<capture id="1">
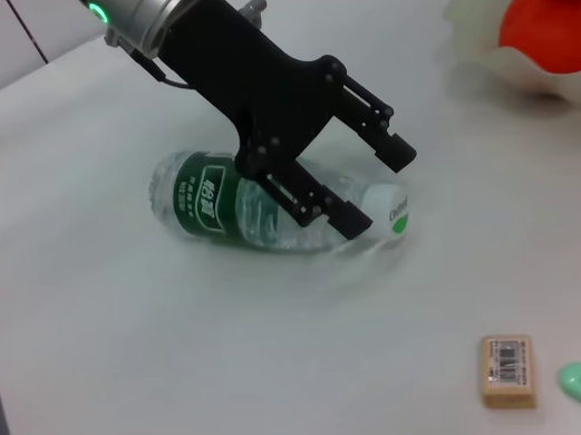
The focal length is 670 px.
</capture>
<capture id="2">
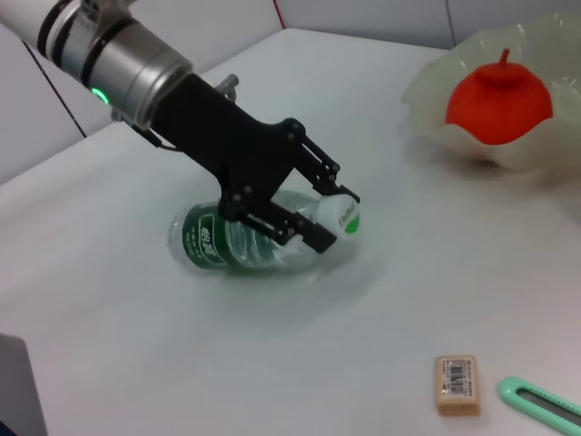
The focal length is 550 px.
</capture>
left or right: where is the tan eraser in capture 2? Right.
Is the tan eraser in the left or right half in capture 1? Right.
